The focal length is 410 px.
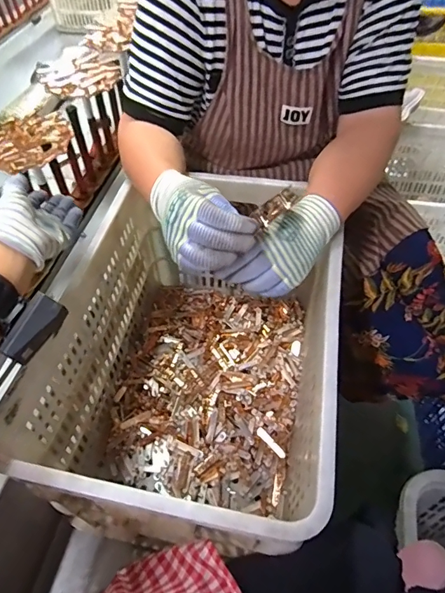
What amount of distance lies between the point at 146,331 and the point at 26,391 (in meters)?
0.362

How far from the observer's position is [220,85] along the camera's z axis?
0.679 metres

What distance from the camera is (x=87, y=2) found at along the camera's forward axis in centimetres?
137.4

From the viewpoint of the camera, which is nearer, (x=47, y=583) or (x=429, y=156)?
(x=47, y=583)

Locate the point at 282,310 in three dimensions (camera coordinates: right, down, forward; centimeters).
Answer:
(12.0, 2.9, 83.4)

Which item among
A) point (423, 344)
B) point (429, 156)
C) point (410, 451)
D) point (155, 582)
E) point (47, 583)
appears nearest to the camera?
point (155, 582)

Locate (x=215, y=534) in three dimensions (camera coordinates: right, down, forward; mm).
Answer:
(-8, 266, 436)

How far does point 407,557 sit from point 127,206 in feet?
2.603

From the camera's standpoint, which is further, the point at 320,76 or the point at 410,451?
the point at 410,451

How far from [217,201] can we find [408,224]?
442 millimetres

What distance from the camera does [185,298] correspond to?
0.861 m

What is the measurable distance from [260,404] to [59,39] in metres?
1.428

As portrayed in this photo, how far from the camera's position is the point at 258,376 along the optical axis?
2.307ft

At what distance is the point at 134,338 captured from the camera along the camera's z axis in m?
0.790

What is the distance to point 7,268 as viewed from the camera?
39.9cm

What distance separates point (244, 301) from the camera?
829 mm

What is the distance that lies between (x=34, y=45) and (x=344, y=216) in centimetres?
135.4

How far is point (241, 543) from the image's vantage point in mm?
428

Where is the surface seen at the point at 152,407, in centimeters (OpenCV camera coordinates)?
(-12.0, 19.2, 68.9)

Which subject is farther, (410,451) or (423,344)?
(410,451)

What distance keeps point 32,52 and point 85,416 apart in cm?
132.2

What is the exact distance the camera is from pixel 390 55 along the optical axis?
666mm

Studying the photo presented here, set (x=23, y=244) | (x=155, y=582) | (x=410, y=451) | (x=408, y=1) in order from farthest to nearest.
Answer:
(x=410, y=451) → (x=408, y=1) → (x=155, y=582) → (x=23, y=244)
